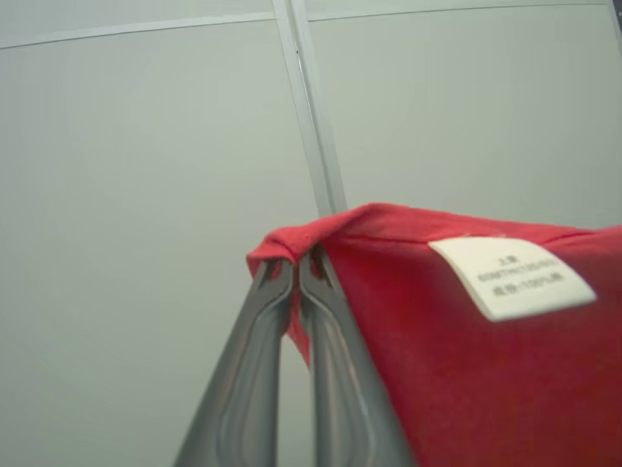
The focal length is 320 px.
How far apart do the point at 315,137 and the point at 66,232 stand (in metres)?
0.55

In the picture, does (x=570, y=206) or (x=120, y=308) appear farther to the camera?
(x=570, y=206)

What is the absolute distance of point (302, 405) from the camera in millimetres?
637

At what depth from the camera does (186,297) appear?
2.042ft

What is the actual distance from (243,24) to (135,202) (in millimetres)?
452

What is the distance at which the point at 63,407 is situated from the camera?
0.56m

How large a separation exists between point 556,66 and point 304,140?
0.75 metres

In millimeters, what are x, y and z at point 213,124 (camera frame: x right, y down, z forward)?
(-206, -230, 647)

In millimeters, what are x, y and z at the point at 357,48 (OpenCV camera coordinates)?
(110, -433, 736)

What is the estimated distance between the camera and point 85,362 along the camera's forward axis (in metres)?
0.57

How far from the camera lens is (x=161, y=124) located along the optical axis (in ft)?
2.03

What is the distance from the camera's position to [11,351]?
0.54m

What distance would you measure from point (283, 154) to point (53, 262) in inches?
19.83

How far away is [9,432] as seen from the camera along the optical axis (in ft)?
1.75

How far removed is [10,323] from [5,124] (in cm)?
38.2

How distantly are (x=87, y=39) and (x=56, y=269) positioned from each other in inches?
18.38

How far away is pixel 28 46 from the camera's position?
1.815ft

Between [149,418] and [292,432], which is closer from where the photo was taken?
[149,418]

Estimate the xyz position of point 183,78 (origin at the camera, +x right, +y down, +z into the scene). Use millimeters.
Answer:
(-268, -327, 632)

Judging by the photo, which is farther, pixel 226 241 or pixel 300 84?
pixel 300 84

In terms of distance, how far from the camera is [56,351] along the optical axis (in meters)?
0.56
